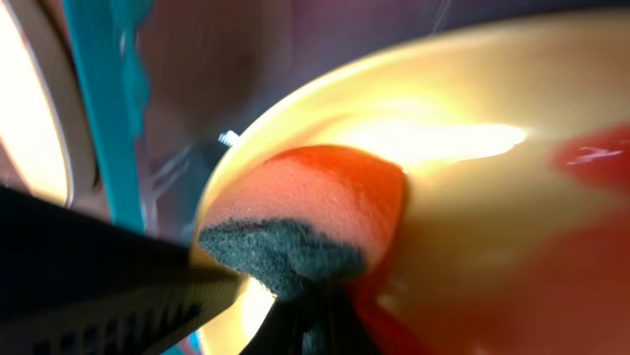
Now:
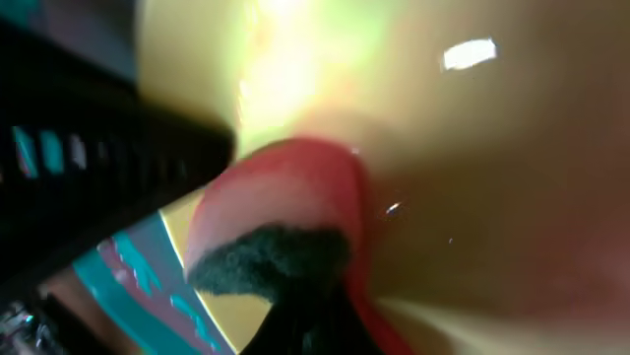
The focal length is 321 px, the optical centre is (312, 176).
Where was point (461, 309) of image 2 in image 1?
out of view
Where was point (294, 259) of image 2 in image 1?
moved
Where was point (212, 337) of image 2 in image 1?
out of view
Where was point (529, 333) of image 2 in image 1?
out of view
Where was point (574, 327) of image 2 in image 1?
out of view
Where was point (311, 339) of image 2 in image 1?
on the gripper
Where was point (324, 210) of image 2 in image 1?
moved
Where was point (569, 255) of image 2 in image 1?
out of view
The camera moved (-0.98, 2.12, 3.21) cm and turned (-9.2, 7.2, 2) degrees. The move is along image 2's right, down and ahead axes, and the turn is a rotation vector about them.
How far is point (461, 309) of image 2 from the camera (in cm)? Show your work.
In image 1: out of view, so can't triangulate
Depth ≈ 8.1 cm
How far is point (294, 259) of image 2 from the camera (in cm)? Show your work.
In image 1: it moved, so can't triangulate
Depth ≈ 7.5 cm
